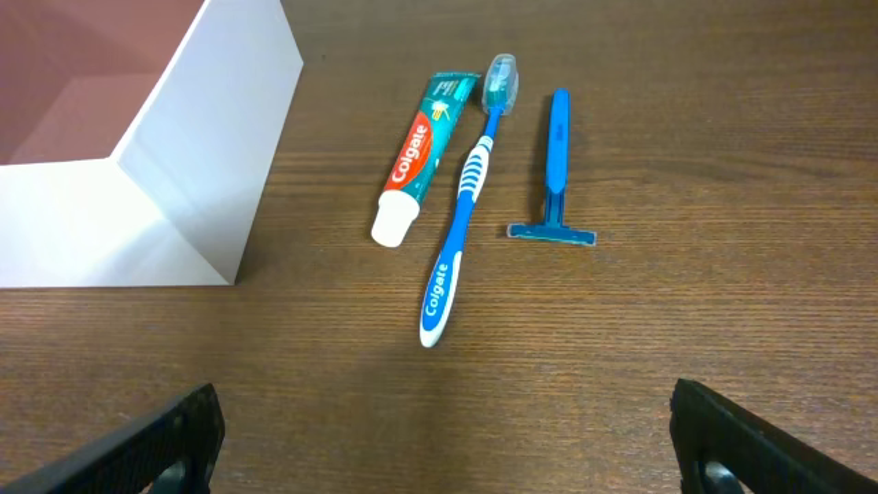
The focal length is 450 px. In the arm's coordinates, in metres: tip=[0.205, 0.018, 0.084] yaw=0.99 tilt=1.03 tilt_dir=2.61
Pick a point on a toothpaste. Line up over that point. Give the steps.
Toothpaste: pixel (453, 84)
Going straight down, the gripper lands at: (457, 471)
Error right in the picture ≈ 0.003 m
Error up in the picture ≈ 0.223 m
Picture right, in the arm's axes = (cos(yaw), sin(yaw)) = (cos(0.99), sin(0.99)) = (0.549, 0.836)
Picture up, in the arm's axes = (-sin(yaw), cos(yaw)) = (-0.836, 0.549)
Move = error right · picture right + error up · picture up = 0.003 · (0.549, 0.836) + 0.223 · (-0.836, 0.549) = (-0.185, 0.125) m
New position = tip + move = (0.205, 0.018) + (-0.185, 0.125) = (0.020, 0.143) m
Length of the move = √((-0.185)² + 0.125²) = 0.223 m
Lined up to begin with (within 0.02 m)? 0.223 ≥ 0.02, so no
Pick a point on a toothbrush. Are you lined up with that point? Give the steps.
Toothbrush: pixel (501, 80)
Going straight down, the gripper lands at: (457, 471)
Error right in the picture ≈ 0.033 m
Error up in the picture ≈ 0.211 m
Picture right, in the arm's axes = (cos(yaw), sin(yaw)) = (cos(0.99), sin(0.99)) = (0.549, 0.836)
Picture up, in the arm's axes = (-sin(yaw), cos(yaw)) = (-0.836, 0.549)
Move = error right · picture right + error up · picture up = 0.033 · (0.549, 0.836) + 0.211 · (-0.836, 0.549) = (-0.158, 0.143) m
New position = tip + move = (0.205, 0.018) + (-0.158, 0.143) = (0.047, 0.161) m
Length of the move = √((-0.158)² + 0.143²) = 0.213 m
Lined up (within 0.02 m)? 0.213 ≥ 0.02, so no
